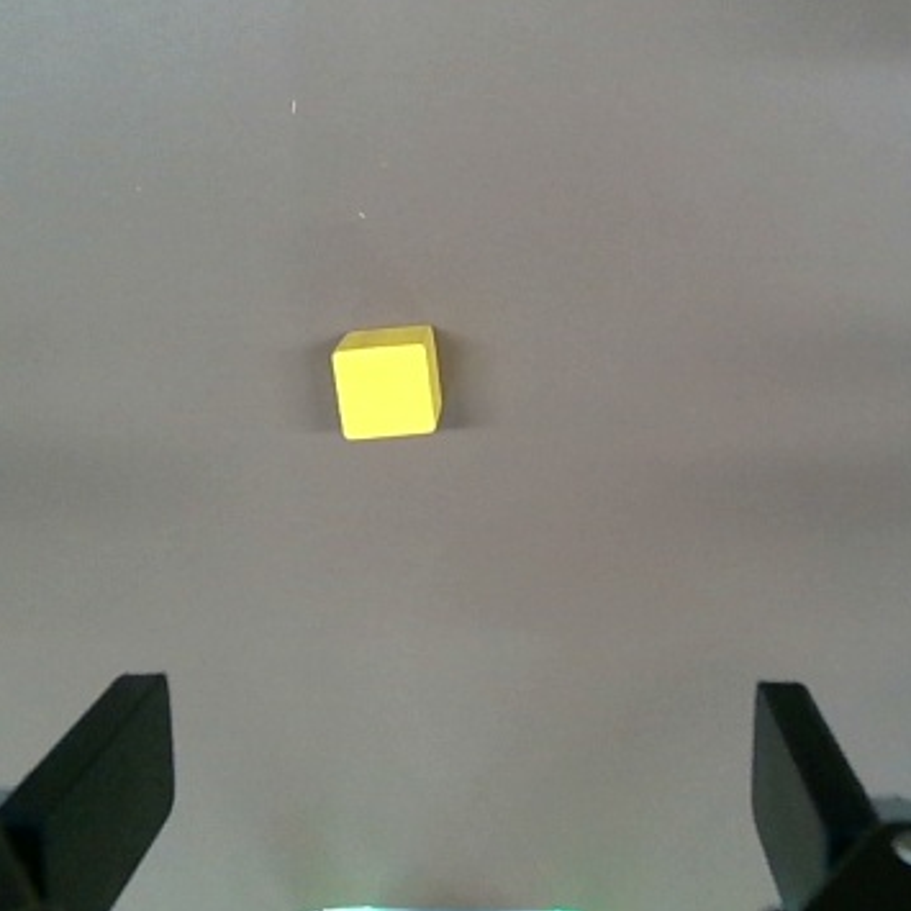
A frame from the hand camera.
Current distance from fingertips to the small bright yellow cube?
Approximately 36.4 cm.
